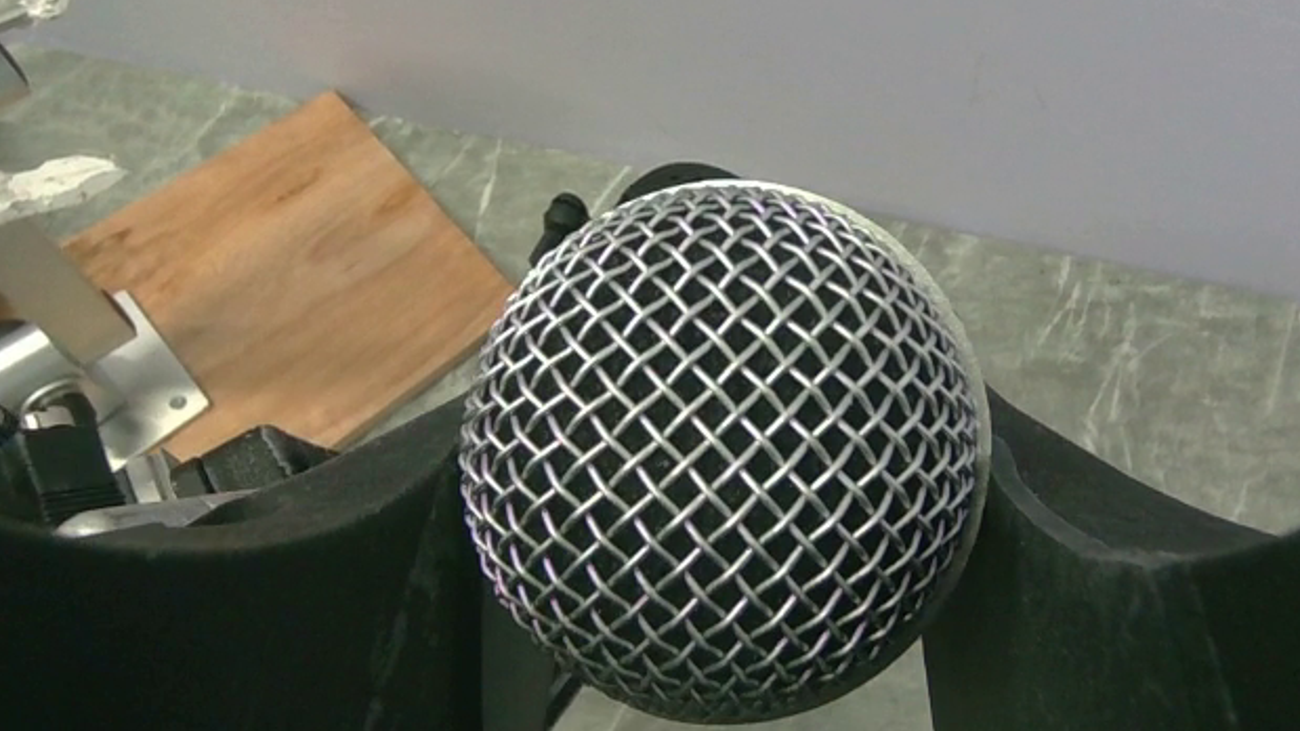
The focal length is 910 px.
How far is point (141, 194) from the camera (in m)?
0.591
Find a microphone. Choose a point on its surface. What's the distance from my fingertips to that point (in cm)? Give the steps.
Where the fingertips would meet: pixel (745, 345), depth ≈ 14.9 cm
Microphone: pixel (723, 425), depth ≈ 7.7 cm
Ahead = object depth - fingertip depth = 7.7 - 14.9 = -7.2 cm
Right of the fingertips ≈ 0.1 cm
Down from the fingertips ≈ -0.2 cm
Straight-line distance = √(ahead² + right² + down²) = √((-7.2)² + 0.1² + (-0.2)²) = 7.2 cm
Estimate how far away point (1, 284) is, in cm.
40.3
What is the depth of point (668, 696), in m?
0.078
